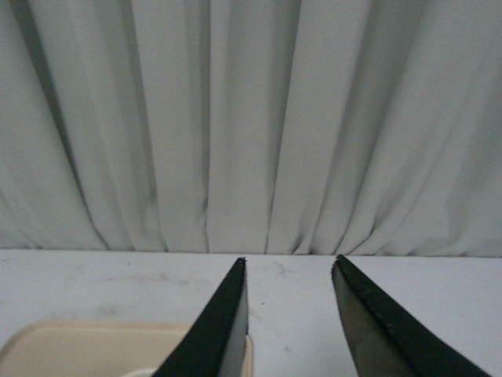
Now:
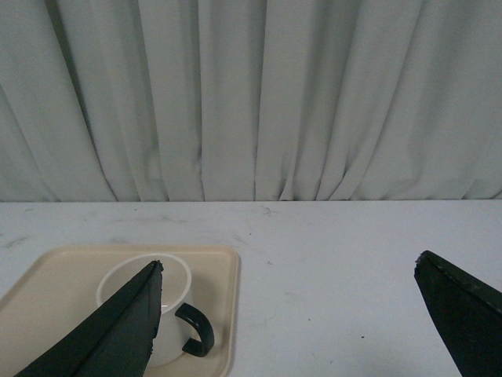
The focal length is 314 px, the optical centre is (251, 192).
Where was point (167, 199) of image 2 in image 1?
[166, 249]
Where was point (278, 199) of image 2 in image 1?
[293, 252]
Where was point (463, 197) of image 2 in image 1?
[500, 256]
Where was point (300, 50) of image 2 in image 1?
[333, 99]
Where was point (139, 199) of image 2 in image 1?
[133, 248]
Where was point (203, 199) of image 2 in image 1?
[207, 250]
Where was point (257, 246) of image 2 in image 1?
[272, 322]
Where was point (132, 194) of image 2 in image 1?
[125, 244]
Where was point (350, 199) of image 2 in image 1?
[374, 254]
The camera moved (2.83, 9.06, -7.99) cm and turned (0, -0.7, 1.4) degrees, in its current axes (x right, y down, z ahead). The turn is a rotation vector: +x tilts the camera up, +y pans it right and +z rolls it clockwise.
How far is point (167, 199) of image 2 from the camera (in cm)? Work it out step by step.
Match in image 1: (166, 249)
Lens distortion: small
Corrected for the turn = (166, 249) rotated by (0, 0.7, -1.4) degrees = (172, 251)
Shift in y = 251 - 199 = 52 px
Pixels from centre = 251 - 192 = 59 px
Depth = (focal length × move down - pixels from centre × move ahead) / shift = (314 × 9.06 - 59 × (-7.99)) / 52 = (2844.84 - (-471.41)) / 52 = 3316.25 / 52 = 63.8 cm
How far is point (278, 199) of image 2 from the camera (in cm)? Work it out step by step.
Match in image 1: (293, 252)
Lens distortion: small
Corrected for the turn = (293, 252) rotated by (0, 0.7, -1.4) degrees = (298, 251)
Shift in y = 251 - 199 = 52 px
Pixels from centre = 251 - 192 = 59 px
Depth = (focal length × move down - pixels from centre × move ahead) / shift = (314 × 9.06 - 59 × (-7.99)) / 52 = (2844.84 - (-471.41)) / 52 = 3316.25 / 52 = 63.8 cm
